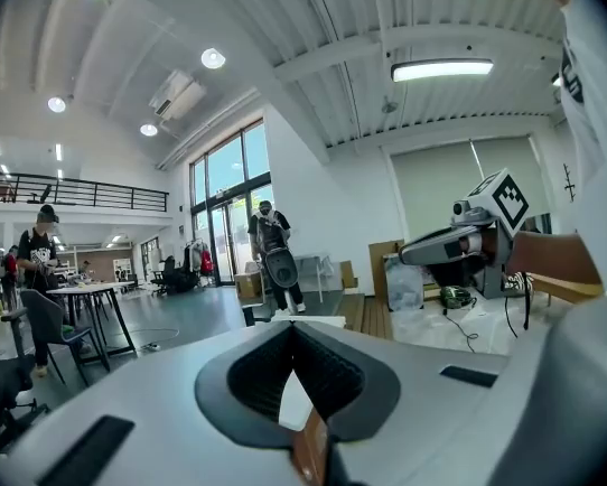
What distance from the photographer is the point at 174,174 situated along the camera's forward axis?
4.97 m

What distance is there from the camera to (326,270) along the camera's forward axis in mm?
2782

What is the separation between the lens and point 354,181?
278.9 centimetres

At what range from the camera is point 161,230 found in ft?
17.46

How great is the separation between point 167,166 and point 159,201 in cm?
133.3

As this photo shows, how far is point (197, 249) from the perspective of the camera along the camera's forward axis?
429.0 cm

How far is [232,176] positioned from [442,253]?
16.021ft

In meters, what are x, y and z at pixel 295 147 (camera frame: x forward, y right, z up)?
(3.129, -0.157, 1.943)

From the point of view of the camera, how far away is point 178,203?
485.8cm

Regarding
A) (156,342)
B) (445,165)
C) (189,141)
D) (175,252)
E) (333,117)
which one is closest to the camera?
(156,342)

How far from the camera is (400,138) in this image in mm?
2433

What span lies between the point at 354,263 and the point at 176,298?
4.26 metres

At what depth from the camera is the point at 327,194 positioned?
296.9 cm

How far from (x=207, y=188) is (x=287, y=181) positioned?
116.28 inches

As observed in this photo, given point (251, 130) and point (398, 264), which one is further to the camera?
point (251, 130)

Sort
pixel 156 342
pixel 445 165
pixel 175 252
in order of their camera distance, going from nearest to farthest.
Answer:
1. pixel 156 342
2. pixel 445 165
3. pixel 175 252

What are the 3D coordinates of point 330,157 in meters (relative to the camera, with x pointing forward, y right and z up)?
(2.896, 0.518, 1.582)

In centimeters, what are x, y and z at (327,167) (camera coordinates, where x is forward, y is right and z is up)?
(293.5, 45.2, 139.2)

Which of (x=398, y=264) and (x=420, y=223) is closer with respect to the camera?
(x=398, y=264)

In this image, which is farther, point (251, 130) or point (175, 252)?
point (175, 252)

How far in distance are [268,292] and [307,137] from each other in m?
2.75

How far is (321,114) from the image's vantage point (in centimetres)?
197.0

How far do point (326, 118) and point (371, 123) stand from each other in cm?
79.9
